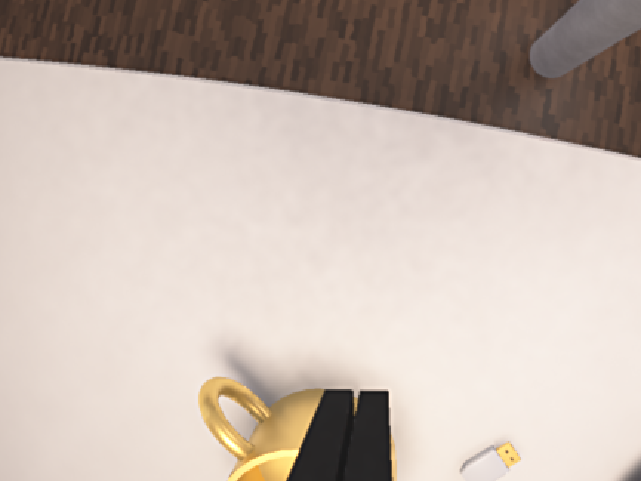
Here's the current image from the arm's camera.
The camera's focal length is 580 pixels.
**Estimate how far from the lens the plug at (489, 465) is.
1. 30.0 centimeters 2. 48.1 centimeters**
1

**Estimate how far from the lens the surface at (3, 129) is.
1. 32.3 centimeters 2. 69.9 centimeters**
1

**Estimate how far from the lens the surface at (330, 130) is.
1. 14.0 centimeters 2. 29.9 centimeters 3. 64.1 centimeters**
2

